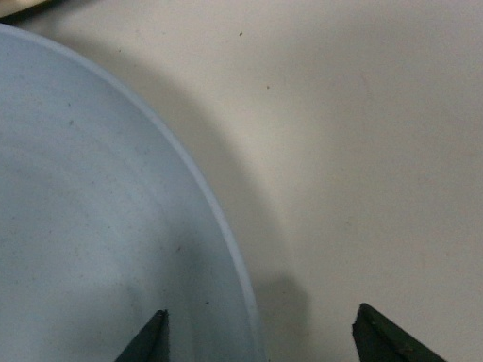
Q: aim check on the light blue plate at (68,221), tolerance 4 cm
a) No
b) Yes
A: a)
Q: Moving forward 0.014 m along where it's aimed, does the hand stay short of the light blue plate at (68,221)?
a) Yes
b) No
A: a)
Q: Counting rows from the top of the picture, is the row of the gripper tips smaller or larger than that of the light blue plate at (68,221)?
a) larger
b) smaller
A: a)
